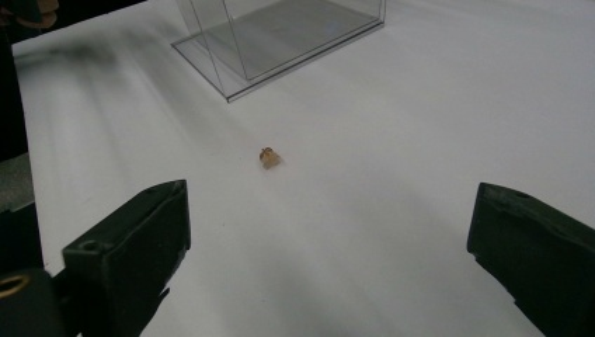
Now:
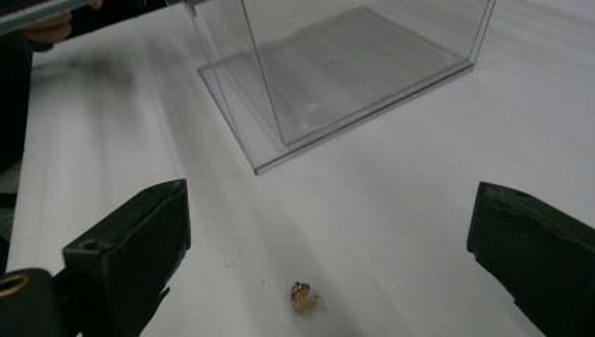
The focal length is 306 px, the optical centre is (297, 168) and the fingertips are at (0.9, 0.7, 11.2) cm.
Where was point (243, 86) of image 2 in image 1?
[212, 49]
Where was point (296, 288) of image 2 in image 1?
[262, 150]
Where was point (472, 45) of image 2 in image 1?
[379, 8]
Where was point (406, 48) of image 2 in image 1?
[333, 15]
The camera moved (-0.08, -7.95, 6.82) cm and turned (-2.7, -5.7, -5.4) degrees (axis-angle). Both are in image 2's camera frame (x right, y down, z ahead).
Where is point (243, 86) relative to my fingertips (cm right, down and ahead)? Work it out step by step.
In image 1: (212, 49)
Lens distortion: small
With the camera's turn undone = (212, 49) rotated by (2.7, 5.7, 5.4) degrees = (255, 29)
Disparity in y = 29 − 86 = -57 px
Pixels from centre = 29 − 168 = -139 px
Depth = (focal length × move down − pixels from centre × move ahead) / disparity = (306 × (-7.95) − (-139) × 6.82) / (-57) = (-2432.7 − (-947.98)) / (-57) = -1484.72 / (-57) = 26.0 cm
Right of the camera = (x − centre x) × depth / focal length = (243 − 297) × 26.0 / 306 = -4.6 cm
Down from the camera = (y − centre y) × depth / focal length = (86 − 168) × 26.0 / 306 = -7.0 cm
Offset = (right, down, depth) − fingertips = (-4.6, -7.0, 26.0) − (0.9, 0.7, 11.2) = (-5.5, -7.7, 14.8) cm
If I closed now, would that point be between the fingertips? no
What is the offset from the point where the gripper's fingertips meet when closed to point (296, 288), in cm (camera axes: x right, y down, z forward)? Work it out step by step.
In image 1: (262, 150)
Lens distortion: small
With the camera's turn undone = (262, 150) rotated by (2.7, 5.7, 5.4) degrees = (295, 134)
Disparity in y = 134 − 288 = -154 px
Pixels from centre = 134 − 168 = -34 px
Depth = (focal length × move down − pixels from centre × move ahead) / disparity = (306 × (-7.95) − (-34) × 6.82) / (-154) = (-2432.7 − (-231.88)) / (-154) = -2200.82 / (-154) = 14.3 cm
Right of the camera = (x − centre x) × depth / focal length = (296 − 297) × 14.3 / 306 = 0.0 cm
Down from the camera = (y − centre y) × depth / focal length = (288 − 168) × 14.3 / 306 = 5.6 cm
Offset = (right, down, depth) − fingertips = (0.0, 5.6, 14.3) − (0.9, 0.7, 11.2) = (-0.9, 4.9, 3.1) cm
If I closed now, would that point be between the fingertips? no
